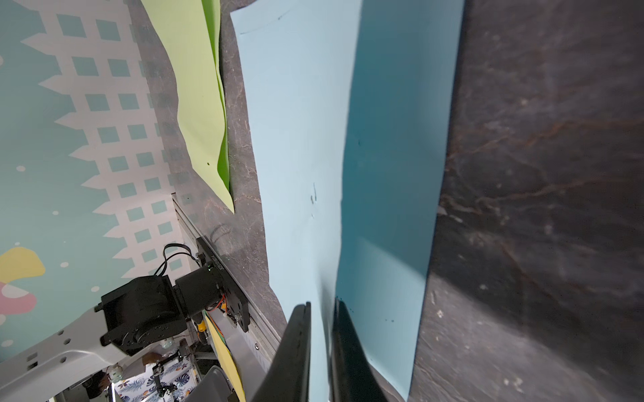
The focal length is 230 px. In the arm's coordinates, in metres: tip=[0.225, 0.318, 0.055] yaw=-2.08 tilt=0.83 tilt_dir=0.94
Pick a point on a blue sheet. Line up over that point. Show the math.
Blue sheet: pixel (376, 172)
Going straight down, the gripper lands at: (378, 271)
Offset right in the image ≈ -0.006 m
Offset up in the image ≈ 0.052 m
Image right, in the arm's axes = (cos(yaw), sin(yaw)) = (cos(-2.08), sin(-2.08)) = (-0.487, -0.873)
Image up, in the arm's axes = (-sin(yaw), cos(yaw)) = (0.873, -0.487)
Move = offset right · image right + offset up · image up = -0.006 · (-0.487, -0.873) + 0.052 · (0.873, -0.487) = (0.048, -0.020) m
New position = tip + move = (0.225, 0.318) + (0.048, -0.020) = (0.273, 0.298) m
Length of the move = √(0.048² + (-0.020)²) = 0.052 m
Lined up before the move (within 0.02 m)? 0.052 ≥ 0.02, so no
